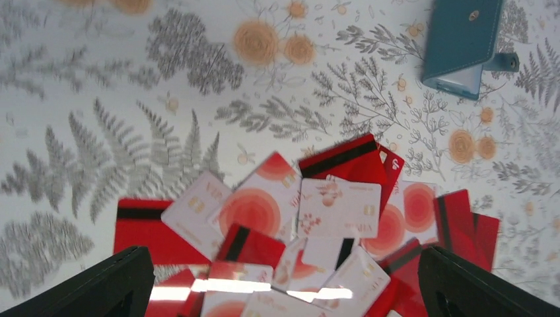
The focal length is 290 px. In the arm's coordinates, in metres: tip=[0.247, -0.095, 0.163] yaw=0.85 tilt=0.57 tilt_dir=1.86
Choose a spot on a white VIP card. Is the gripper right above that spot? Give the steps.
White VIP card: at (185, 214)
Where the gripper would land: (228, 205)
Error right in the image ≈ -0.035 m
Error up in the image ≈ -0.006 m
Image right, in the arm's axes = (cos(yaw), sin(yaw)) = (cos(0.85), sin(0.85)) = (0.660, 0.751)
Image up, in the arm's axes = (-sin(yaw), cos(yaw)) = (-0.751, 0.660)
Move = error right × image right + error up × image up = -0.035 × (0.660, 0.751) + (-0.006) × (-0.751, 0.660) = (-0.019, -0.030) m
Target = tip + move = (0.247, -0.095) + (-0.019, -0.030) = (0.228, -0.125) m
Length of the move = √((-0.019)² + (-0.030)²) = 0.036 m
Lined up (within 0.02 m)? 0.036 ≥ 0.02, so no
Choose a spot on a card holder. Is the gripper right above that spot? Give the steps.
Card holder: at (461, 54)
Where the gripper would land: (228, 205)
Error right in the image ≈ 0.222 m
Error up in the image ≈ 0.141 m
Image right, in the arm's axes = (cos(yaw), sin(yaw)) = (cos(0.85), sin(0.85)) = (0.660, 0.751)
Image up, in the arm's axes = (-sin(yaw), cos(yaw)) = (-0.751, 0.660)
Move = error right × image right + error up × image up = 0.222 × (0.660, 0.751) + 0.141 × (-0.751, 0.660) = (0.041, 0.260) m
Target = tip + move = (0.247, -0.095) + (0.041, 0.260) = (0.288, 0.165) m
Length of the move = √(0.041² + 0.260²) = 0.263 m
Lined up (within 0.02 m)? 0.263 ≥ 0.02, so no
